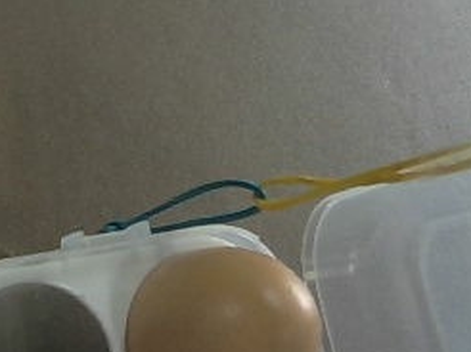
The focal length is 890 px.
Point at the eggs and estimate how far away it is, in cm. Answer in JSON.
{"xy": [224, 335], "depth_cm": 20.5}
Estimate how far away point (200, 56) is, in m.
0.294
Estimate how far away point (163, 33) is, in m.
0.290
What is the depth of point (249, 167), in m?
0.291
